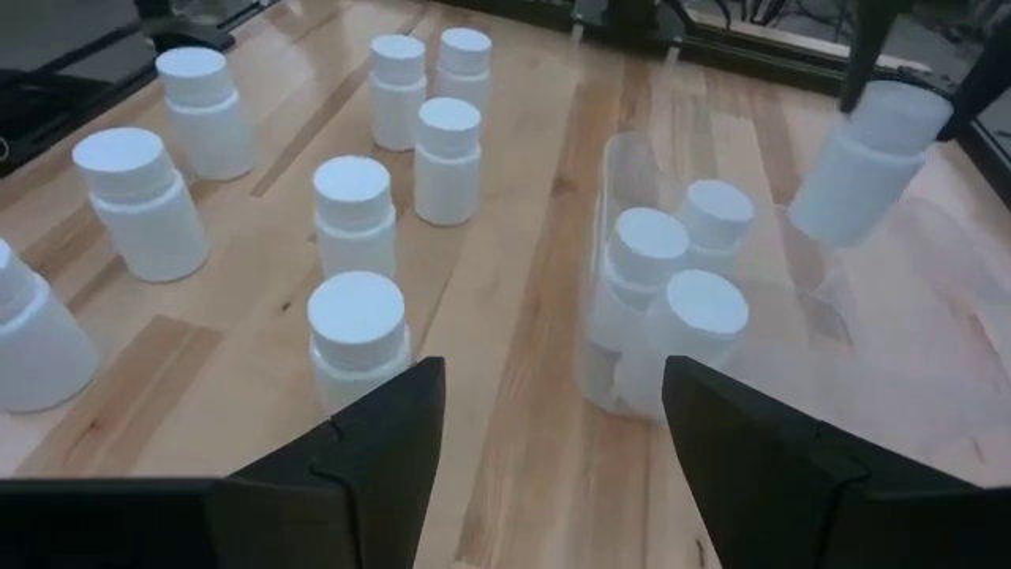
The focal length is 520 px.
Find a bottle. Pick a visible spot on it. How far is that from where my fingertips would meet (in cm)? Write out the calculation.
Where the fingertips would meet: at (555, 377), depth ≈ 10.9 cm
Bottle: at (138, 196), depth ≈ 23.4 cm
Forward = object depth − fingertip depth = 23.4 − 10.9 = 12.5 cm
Right of the fingertips ≈ -17.9 cm
Down from the fingertips ≈ -6.1 cm
Distance = √(forward² + right² + down²) = √(12.5² + (-17.9)² + (-6.1)²) = 22.7 cm
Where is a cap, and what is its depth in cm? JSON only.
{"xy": [195, 73], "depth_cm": 28.4}
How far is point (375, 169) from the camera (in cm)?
24.9
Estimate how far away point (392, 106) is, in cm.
35.2
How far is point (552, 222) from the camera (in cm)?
35.1
